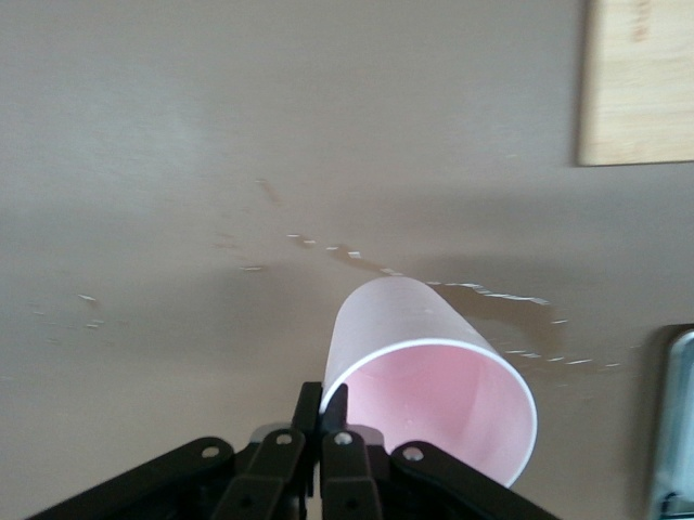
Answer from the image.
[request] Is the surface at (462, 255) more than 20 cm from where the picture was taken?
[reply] Yes
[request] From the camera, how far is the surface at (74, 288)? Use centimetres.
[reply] Approximately 32.9 cm
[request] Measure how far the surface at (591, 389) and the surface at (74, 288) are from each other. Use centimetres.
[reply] Approximately 44.6 cm
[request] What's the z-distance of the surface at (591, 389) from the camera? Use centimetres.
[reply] Approximately 37.3 cm
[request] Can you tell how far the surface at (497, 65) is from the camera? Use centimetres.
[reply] Approximately 30.9 cm
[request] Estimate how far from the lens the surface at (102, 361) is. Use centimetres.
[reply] Approximately 34.4 cm
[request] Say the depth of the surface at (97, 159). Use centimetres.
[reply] Approximately 30.9 cm
